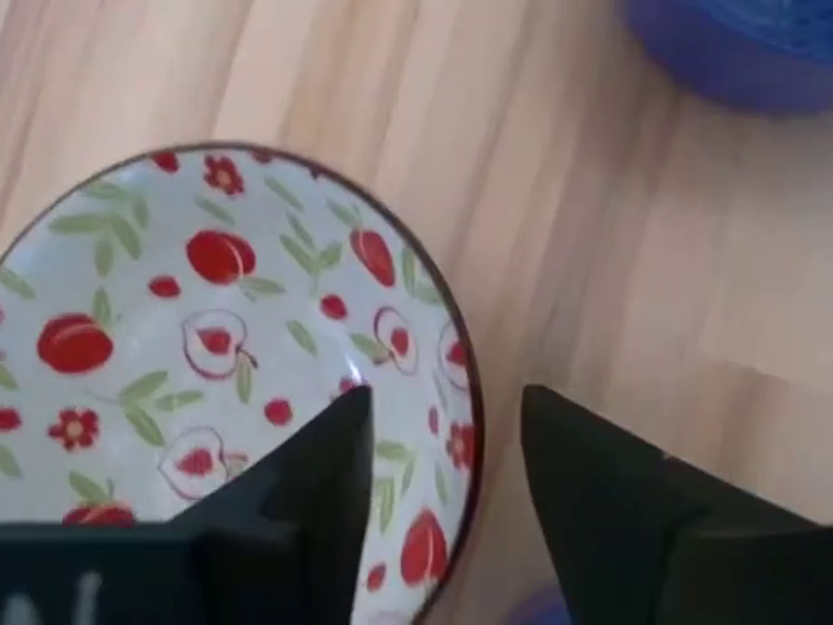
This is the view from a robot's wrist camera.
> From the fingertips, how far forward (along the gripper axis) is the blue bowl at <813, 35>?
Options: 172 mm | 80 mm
80 mm
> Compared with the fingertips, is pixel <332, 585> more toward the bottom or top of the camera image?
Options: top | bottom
bottom
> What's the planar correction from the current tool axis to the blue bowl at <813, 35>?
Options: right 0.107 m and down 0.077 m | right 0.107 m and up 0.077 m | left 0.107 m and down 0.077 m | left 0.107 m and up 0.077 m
right 0.107 m and up 0.077 m
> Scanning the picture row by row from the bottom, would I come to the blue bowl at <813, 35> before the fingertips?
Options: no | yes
no
